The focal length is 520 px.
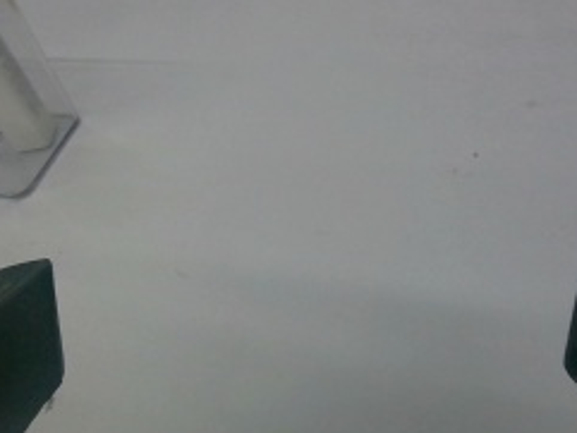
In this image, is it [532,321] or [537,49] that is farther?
[537,49]

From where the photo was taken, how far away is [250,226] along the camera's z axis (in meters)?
0.208

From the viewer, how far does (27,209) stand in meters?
0.232

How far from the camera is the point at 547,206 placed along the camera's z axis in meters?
0.196

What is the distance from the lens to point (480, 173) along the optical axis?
0.211 m

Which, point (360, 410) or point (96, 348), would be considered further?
point (96, 348)

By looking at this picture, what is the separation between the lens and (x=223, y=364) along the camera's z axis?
171mm

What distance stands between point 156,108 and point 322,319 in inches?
5.84

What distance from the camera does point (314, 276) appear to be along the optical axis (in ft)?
0.621

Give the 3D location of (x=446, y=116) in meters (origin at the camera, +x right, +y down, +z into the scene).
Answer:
(0.069, -0.044, 0.234)

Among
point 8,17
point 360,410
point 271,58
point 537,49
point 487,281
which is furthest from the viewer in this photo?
point 271,58

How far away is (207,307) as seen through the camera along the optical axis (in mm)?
186

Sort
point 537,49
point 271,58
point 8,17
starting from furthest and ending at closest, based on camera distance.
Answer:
point 271,58
point 537,49
point 8,17

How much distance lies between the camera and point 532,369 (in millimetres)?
159

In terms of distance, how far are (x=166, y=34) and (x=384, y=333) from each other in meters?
0.228

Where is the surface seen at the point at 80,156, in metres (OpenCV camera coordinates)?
(-0.102, -0.029, 0.250)

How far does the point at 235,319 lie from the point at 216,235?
40 mm

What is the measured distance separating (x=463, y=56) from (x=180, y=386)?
20.1cm

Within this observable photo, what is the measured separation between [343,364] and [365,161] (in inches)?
3.60

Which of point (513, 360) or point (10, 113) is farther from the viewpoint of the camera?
point (10, 113)

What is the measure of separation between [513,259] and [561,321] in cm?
2.6

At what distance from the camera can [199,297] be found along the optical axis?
189 mm

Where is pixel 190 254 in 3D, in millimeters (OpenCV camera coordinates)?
(-39, 15, 203)
